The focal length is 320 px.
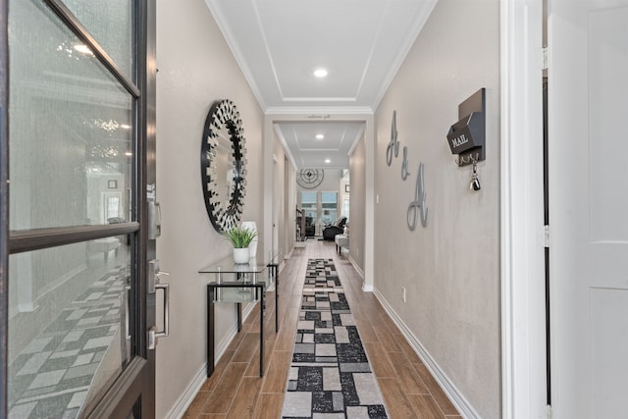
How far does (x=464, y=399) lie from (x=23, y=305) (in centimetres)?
199

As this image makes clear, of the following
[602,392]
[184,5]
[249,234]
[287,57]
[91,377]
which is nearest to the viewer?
[91,377]

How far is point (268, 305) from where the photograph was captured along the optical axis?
3801 mm

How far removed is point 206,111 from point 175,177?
70 centimetres

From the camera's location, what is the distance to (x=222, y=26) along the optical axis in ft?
8.32

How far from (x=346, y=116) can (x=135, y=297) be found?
4226 millimetres

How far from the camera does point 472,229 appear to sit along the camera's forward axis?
5.56 feet

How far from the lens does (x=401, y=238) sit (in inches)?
119

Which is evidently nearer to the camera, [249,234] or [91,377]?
[91,377]

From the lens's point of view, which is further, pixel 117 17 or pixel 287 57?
pixel 287 57

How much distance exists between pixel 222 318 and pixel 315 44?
248cm

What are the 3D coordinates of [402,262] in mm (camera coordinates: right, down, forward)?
(821, 490, 3000)

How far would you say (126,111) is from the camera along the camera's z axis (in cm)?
81

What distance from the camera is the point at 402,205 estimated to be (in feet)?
9.90

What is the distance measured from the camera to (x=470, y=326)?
5.61 feet

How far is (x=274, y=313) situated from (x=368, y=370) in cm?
148

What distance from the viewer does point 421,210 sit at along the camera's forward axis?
96.9 inches

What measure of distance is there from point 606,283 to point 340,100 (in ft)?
12.1

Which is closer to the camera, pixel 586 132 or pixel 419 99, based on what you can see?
pixel 586 132

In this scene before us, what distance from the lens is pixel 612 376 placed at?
1176mm

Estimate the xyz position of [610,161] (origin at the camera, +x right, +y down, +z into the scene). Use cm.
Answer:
(109, -18, 119)

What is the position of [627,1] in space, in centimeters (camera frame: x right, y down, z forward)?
(113, -75, 117)

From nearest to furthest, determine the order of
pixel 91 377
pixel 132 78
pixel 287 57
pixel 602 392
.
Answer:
1. pixel 91 377
2. pixel 132 78
3. pixel 602 392
4. pixel 287 57
